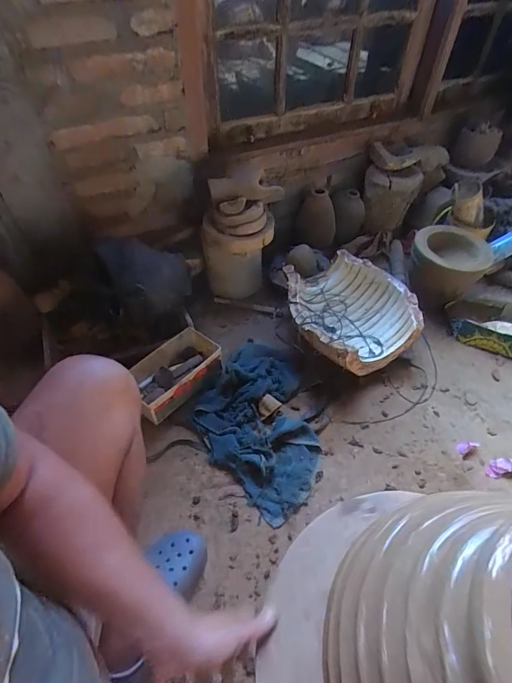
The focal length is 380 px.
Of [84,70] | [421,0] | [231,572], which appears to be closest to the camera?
[231,572]

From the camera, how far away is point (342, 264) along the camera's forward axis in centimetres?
110.9

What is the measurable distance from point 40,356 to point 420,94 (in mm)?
1403

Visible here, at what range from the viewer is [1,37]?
73.9 cm

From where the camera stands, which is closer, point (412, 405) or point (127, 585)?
point (127, 585)

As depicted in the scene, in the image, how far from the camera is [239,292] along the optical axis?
1157mm

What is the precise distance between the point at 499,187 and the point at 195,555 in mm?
1446

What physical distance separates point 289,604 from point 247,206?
89.0 cm

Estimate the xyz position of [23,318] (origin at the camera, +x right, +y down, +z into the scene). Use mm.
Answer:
(-616, -61, 1011)

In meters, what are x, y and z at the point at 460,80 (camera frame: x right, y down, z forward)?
(0.708, -0.902, 1.340)

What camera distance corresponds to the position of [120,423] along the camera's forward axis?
19.04 inches

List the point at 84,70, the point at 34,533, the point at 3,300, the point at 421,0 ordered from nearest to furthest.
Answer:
1. the point at 34,533
2. the point at 84,70
3. the point at 3,300
4. the point at 421,0

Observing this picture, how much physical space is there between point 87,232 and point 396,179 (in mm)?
972

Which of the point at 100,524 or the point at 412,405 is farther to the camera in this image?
the point at 412,405

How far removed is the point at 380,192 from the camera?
4.100 feet

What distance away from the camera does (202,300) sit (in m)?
1.188

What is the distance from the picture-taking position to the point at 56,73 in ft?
2.727

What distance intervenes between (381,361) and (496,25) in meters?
1.133

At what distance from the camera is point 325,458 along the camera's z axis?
34.21 inches

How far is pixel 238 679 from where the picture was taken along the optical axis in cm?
61.3

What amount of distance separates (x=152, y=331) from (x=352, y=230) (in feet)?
2.488

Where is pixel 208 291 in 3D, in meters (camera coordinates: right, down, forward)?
(-0.145, -0.153, 1.173)

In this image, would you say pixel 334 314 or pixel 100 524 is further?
pixel 334 314
